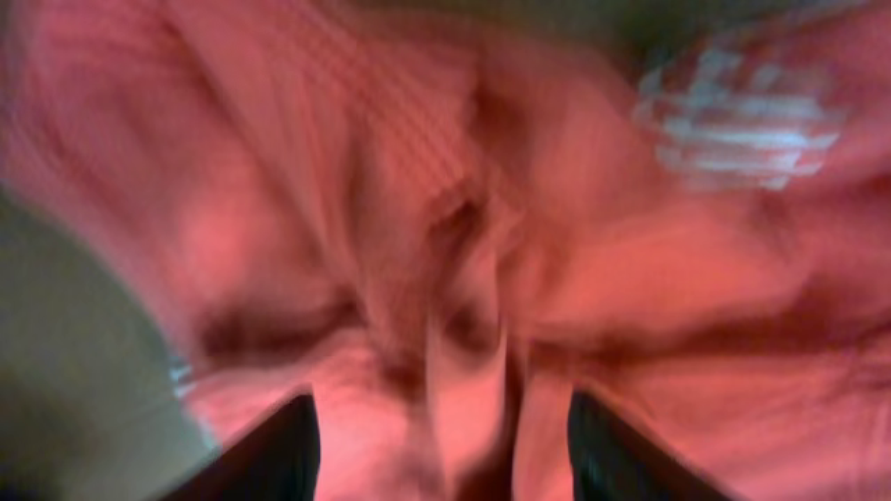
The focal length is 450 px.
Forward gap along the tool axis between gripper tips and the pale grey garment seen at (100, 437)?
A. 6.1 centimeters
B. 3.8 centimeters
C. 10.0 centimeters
A
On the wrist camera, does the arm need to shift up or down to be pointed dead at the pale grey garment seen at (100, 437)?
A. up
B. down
B
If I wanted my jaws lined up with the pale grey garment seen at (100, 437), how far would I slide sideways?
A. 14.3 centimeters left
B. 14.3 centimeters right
A
